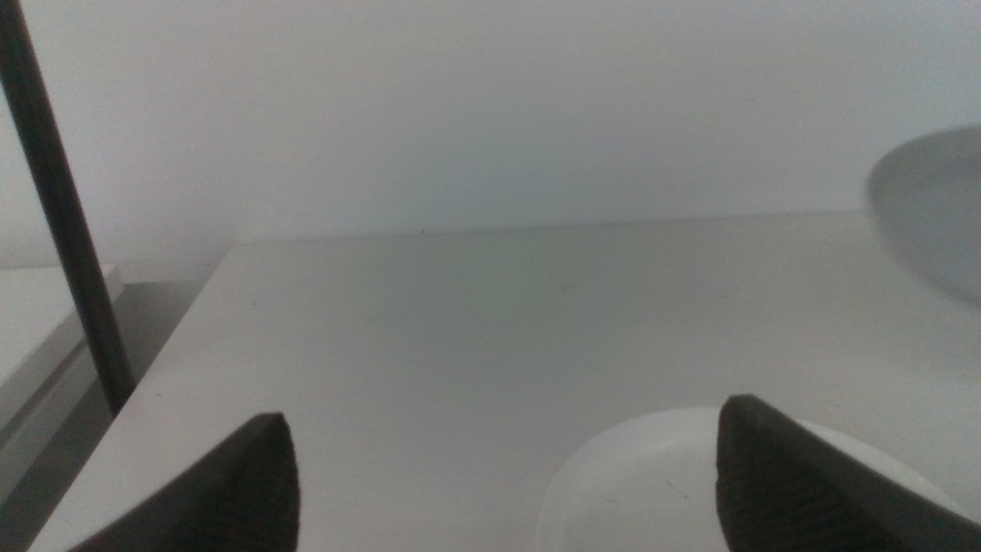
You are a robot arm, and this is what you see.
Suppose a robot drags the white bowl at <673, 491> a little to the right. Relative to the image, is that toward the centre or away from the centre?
Away from the centre.

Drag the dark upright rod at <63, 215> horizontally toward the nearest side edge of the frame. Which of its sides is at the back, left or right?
Right.

